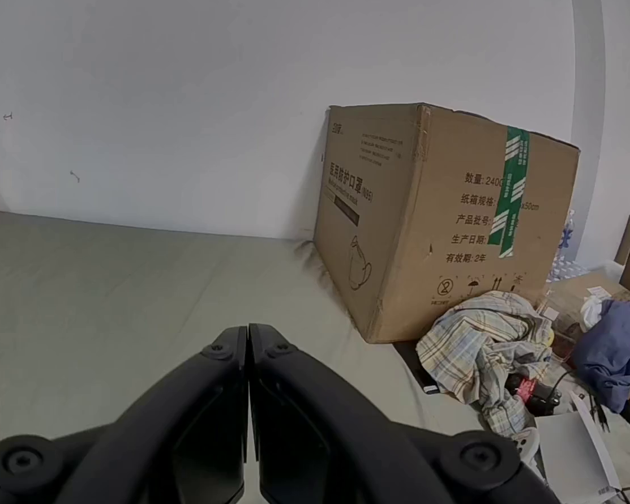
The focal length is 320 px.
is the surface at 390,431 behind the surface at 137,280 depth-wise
No
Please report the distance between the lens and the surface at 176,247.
94.0 centimetres
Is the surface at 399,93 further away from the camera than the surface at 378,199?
Yes
